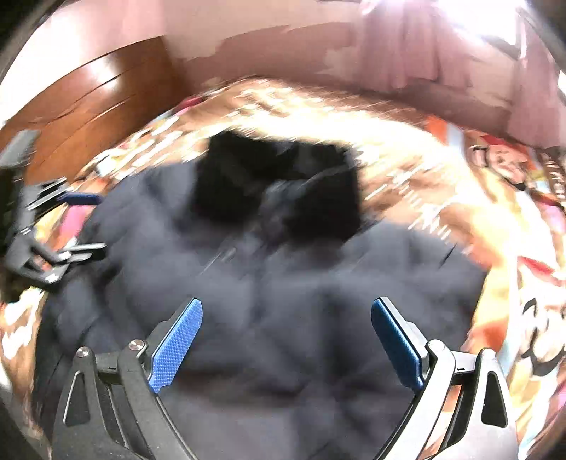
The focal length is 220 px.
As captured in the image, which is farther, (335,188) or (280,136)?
(280,136)

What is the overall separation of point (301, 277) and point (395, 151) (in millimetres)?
243

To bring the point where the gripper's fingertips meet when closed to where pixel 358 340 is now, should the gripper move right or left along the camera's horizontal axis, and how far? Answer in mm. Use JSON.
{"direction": "right", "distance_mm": 54}

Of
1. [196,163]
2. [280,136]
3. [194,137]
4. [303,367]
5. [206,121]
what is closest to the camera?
[303,367]

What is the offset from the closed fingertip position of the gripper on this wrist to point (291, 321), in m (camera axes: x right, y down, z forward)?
(0.004, 0.035, 0.045)

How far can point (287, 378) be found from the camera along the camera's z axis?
147 millimetres

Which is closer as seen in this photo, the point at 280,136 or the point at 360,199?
the point at 360,199

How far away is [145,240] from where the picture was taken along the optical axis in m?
0.219

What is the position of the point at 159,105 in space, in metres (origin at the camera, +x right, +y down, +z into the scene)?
(-0.695, -0.721, 0.888)

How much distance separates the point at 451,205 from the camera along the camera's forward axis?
0.750 feet

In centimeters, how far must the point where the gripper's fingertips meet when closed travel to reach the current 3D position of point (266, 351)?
6.5

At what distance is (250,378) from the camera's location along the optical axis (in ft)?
0.477

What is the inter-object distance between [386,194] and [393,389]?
22.7cm

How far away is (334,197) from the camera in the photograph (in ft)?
0.723

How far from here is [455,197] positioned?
0.755 ft

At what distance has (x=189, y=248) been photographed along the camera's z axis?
0.791 feet

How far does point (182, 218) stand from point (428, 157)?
0.367 meters

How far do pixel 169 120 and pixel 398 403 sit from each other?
901 mm

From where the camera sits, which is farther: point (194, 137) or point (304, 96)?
point (304, 96)

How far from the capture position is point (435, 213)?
232 millimetres

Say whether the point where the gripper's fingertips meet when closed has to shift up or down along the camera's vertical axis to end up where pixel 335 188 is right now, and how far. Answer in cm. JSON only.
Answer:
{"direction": "up", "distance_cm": 8.7}

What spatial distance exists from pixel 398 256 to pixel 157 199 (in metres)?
0.309

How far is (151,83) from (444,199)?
1.326 metres

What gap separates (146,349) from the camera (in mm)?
61

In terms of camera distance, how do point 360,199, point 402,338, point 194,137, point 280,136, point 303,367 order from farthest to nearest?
point 194,137 → point 280,136 → point 360,199 → point 303,367 → point 402,338

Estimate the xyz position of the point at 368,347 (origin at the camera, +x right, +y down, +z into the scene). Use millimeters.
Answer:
(62, 83, 140)

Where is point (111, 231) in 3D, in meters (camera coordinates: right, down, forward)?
(-0.224, -0.006, 0.214)
